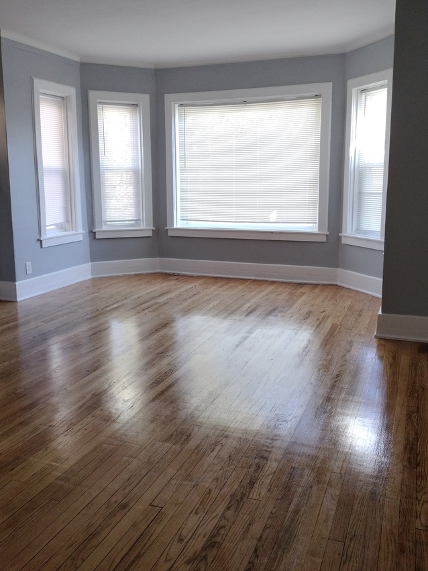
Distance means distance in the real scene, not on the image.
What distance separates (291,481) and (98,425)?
106 centimetres

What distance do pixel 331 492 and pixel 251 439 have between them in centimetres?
52

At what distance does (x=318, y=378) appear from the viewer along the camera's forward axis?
3193 mm

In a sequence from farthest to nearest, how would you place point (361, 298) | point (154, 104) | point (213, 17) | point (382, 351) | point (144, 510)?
point (154, 104)
point (361, 298)
point (213, 17)
point (382, 351)
point (144, 510)

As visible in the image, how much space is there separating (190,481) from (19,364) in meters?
1.90

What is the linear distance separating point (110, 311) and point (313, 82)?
11.6ft

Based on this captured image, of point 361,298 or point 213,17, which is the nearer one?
point 213,17

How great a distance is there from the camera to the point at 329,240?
5.91 metres

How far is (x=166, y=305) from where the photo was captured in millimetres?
5037

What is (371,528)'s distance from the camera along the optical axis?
182 centimetres

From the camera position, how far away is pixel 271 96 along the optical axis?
5.78 meters

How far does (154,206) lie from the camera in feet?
21.6

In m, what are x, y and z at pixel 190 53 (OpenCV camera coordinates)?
(-0.27, -2.76, 5.60)

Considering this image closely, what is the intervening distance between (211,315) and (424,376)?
208 cm

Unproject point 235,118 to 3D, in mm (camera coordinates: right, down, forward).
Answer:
(271, -2138, 6074)

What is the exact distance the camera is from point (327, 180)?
5741 millimetres

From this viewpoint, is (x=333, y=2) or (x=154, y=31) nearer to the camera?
(x=333, y=2)

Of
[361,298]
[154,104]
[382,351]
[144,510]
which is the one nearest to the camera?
[144,510]

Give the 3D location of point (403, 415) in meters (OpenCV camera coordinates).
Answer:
(1.03, 0.70, 2.66)

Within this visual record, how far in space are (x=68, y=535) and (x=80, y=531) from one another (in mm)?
42

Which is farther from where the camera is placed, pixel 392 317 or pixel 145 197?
pixel 145 197

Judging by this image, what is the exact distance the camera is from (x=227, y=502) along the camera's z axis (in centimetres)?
198

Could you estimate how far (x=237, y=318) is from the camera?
4.58 metres
